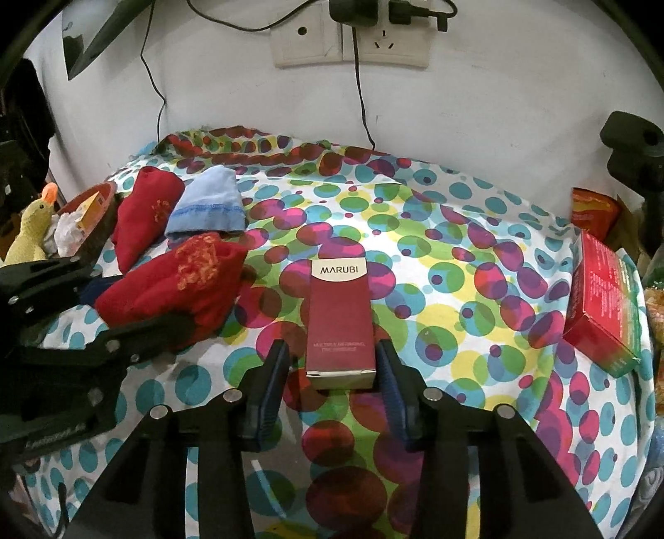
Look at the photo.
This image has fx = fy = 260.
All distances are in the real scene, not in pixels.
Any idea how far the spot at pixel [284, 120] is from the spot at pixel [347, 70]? around 10.8 cm
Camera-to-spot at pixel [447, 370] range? around 11.7 cm
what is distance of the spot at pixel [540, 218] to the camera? around 19.1 cm
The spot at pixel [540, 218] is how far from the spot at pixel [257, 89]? around 36.1 cm
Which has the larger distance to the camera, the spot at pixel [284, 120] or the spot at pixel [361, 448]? the spot at pixel [284, 120]
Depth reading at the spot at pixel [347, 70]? around 19.7 cm
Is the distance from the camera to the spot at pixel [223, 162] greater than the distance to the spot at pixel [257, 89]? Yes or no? yes
